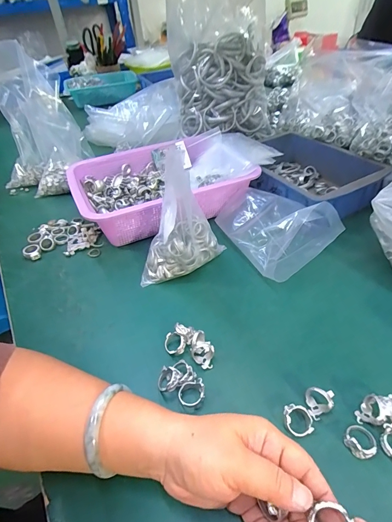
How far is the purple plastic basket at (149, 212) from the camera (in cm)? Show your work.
Edge pixels: (90, 220), (259, 167)
Real size ~ 32.5 cm
Apparent size = sqrt((259 - 90)**2 + (220 - 167)**2) = 177 px
Focal length ~ 310 px
Depth = focal length * real size / apparent size = 310 * 32.5 / 177 = 56.9 cm
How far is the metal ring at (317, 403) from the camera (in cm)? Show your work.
Edge pixels: (316, 387), (316, 421)
Real size ~ 3.2 cm
Apparent size = 421 - 387 = 34 px
Depth = focal length * real size / apparent size = 310 * 3.2 / 34 = 29.2 cm
